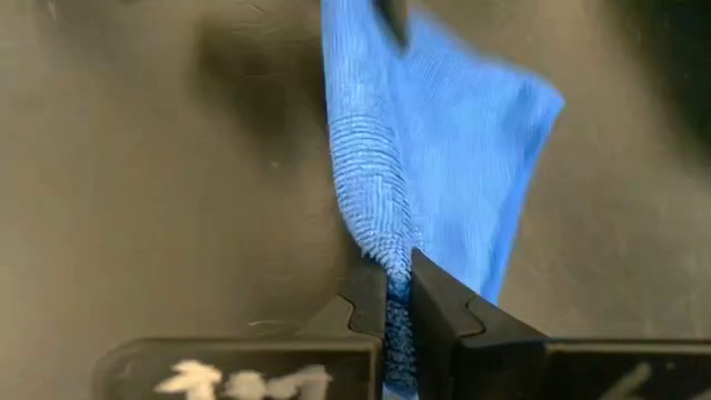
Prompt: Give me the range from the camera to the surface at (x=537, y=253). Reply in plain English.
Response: Relative to the camera, the surface at (x=537, y=253) sits at a depth of 183 mm.

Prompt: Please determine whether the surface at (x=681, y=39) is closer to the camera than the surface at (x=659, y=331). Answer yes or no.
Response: no

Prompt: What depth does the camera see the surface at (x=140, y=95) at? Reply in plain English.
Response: The image puts the surface at (x=140, y=95) at a depth of 186 mm.

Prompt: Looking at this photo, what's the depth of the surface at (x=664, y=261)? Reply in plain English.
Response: The range from the camera to the surface at (x=664, y=261) is 186 mm.

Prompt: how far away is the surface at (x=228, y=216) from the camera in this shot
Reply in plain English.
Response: The depth of the surface at (x=228, y=216) is 178 mm.

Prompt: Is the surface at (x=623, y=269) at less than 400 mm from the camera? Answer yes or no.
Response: yes

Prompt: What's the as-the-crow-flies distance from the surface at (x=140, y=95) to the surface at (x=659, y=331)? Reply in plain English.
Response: Taking depth into account, the surface at (x=140, y=95) and the surface at (x=659, y=331) are 291 mm apart.

